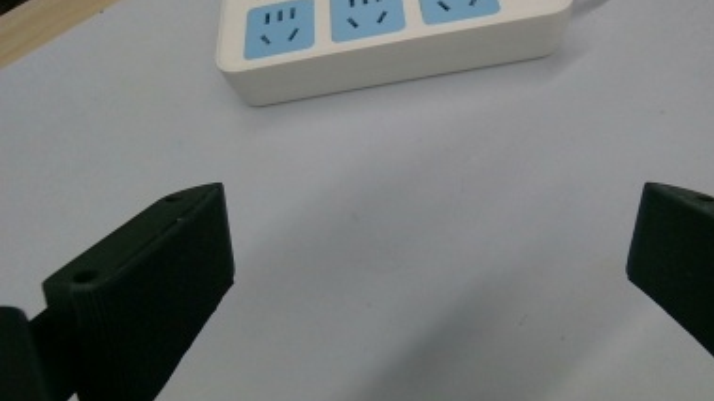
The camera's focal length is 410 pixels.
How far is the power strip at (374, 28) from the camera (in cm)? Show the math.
Real span: about 16.2 cm
Edges: (219, 39), (567, 16)
Span in pixels = sqrt((567 - 219)^2 + (39 - 16)^2) = 349 px
Distance from the camera = focal length * real span / span in pixels = 410 * 16.2 / 349 = 19.0 cm
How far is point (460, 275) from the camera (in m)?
0.162
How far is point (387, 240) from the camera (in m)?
0.172
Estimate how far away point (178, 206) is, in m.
0.079
